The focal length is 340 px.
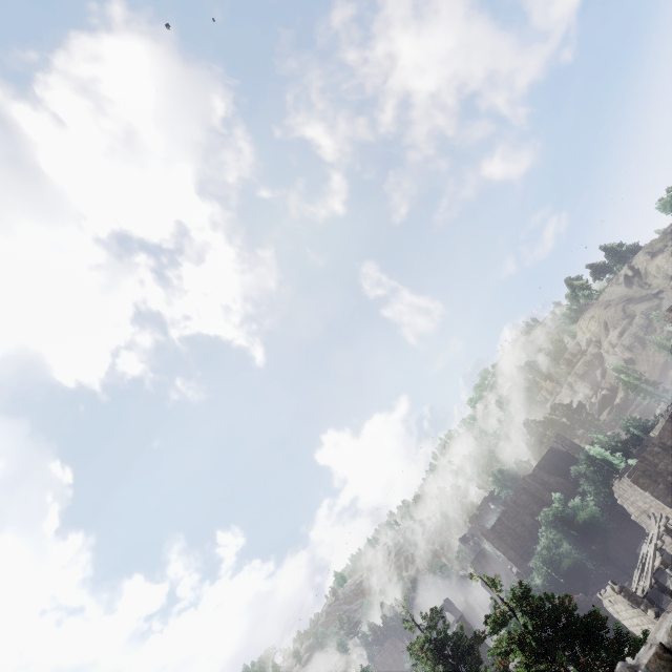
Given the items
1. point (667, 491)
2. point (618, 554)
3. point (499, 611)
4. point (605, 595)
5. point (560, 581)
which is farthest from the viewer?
point (618, 554)

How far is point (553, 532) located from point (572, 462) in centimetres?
2207

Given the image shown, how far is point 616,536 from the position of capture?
139 feet

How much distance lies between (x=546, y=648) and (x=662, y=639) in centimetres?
839

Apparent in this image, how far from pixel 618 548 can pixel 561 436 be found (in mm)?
16057

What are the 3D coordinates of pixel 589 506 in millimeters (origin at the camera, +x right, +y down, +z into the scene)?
(27829, 18726, 36875)

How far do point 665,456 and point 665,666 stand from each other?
32.2 m

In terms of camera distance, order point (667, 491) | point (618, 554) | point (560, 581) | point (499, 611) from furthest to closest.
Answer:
point (618, 554) → point (560, 581) → point (667, 491) → point (499, 611)

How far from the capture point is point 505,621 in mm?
12008

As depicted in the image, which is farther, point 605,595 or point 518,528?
point 518,528

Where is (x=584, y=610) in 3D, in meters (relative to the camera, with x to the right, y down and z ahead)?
(22.17, 24.52, 30.00)

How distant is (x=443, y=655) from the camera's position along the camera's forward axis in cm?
1842

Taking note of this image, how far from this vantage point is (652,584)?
20.8m

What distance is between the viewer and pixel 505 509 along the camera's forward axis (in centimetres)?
4762

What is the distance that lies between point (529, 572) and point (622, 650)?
134 feet

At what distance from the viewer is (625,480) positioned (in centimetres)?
2778

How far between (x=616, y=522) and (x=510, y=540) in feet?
42.8

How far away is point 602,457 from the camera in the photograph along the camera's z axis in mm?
39219

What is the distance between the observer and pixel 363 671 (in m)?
29.9

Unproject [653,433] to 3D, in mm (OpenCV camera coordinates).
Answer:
(33115, 10126, 35031)

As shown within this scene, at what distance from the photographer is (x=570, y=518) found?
37.8 metres

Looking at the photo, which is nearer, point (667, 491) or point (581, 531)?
point (667, 491)

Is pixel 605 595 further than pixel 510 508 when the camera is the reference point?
No
